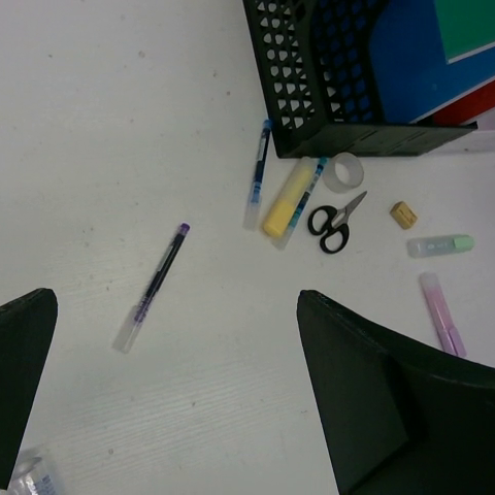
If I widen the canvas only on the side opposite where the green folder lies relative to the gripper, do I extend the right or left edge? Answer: left
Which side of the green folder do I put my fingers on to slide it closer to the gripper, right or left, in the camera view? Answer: right
